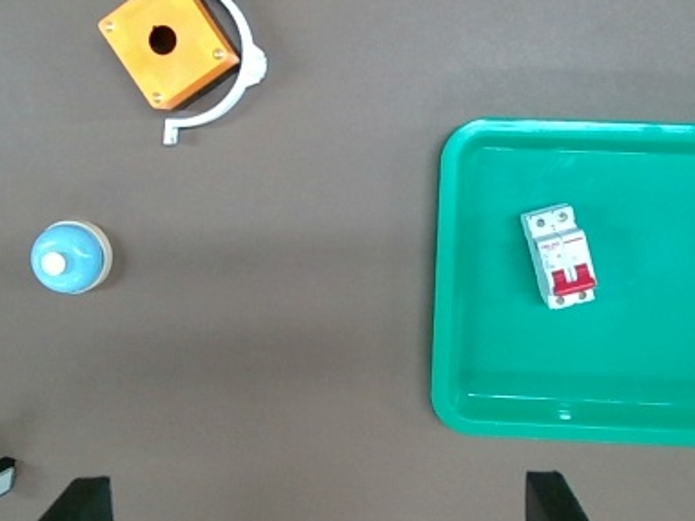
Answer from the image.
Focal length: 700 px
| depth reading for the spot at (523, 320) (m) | 0.598 |
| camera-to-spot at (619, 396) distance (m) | 0.601 |
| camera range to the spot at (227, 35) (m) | 0.573 |
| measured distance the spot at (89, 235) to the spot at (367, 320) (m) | 0.247 |
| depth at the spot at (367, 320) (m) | 0.612 |
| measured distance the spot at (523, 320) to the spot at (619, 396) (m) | 0.107 |
